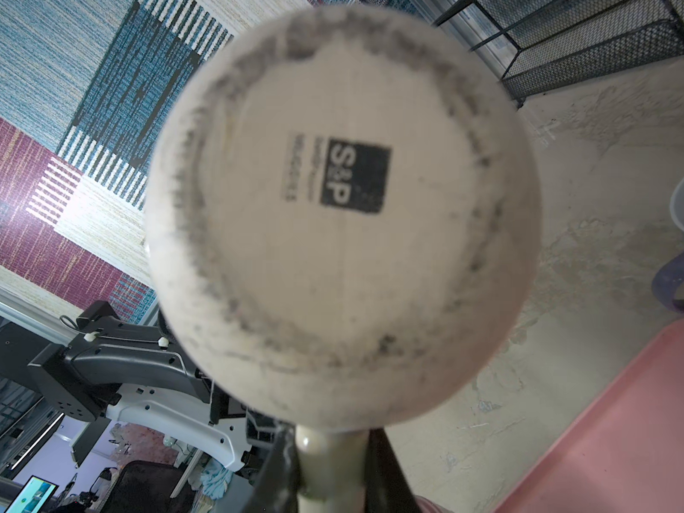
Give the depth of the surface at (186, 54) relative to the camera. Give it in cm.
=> The camera is 55.2cm from the surface at (186, 54).
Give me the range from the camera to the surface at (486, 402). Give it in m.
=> The depth is 0.338m.
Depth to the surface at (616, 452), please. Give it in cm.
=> It's about 23.2cm away.
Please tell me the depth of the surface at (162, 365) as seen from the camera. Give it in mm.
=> Estimated at 294mm.
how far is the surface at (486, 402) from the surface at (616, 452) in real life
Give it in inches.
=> About 4.6in.
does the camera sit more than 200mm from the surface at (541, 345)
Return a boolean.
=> true
